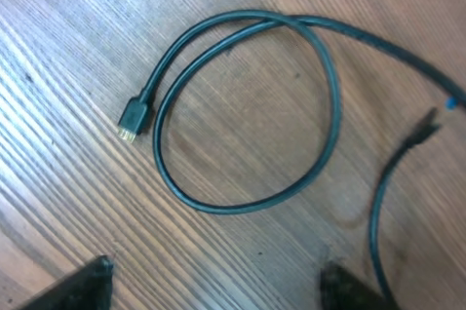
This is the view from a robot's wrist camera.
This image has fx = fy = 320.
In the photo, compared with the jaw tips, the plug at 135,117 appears higher.
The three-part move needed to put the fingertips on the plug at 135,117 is 54 mm left, 10 mm up and 123 mm forward.
